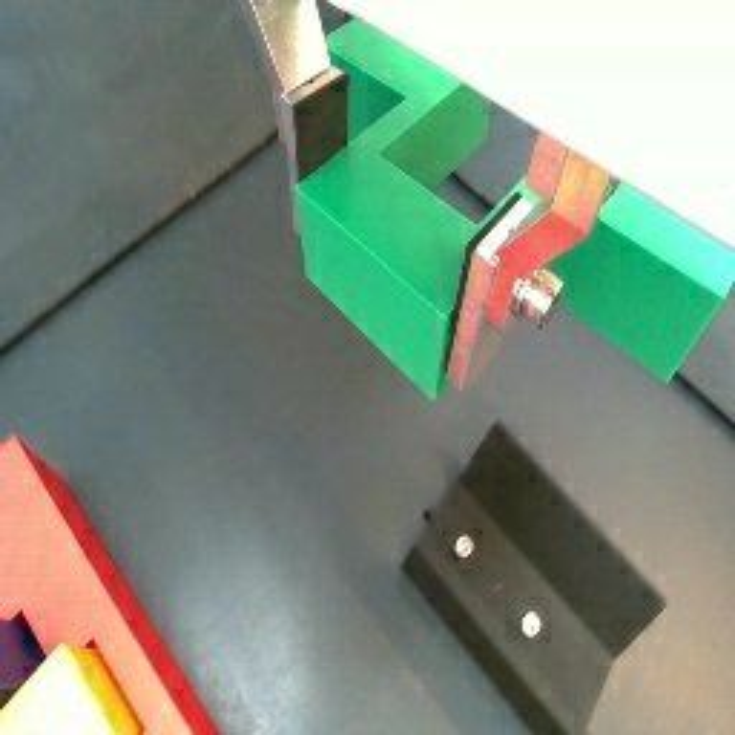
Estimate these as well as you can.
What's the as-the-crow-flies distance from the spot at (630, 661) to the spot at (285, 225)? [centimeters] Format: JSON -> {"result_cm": 33.6}
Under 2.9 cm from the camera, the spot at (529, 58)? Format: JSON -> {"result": false}
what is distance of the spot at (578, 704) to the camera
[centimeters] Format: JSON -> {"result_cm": 25.5}
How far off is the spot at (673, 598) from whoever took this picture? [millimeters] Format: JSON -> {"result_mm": 289}
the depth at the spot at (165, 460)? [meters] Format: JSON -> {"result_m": 0.295}
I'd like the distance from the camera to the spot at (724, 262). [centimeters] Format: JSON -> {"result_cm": 13.5}
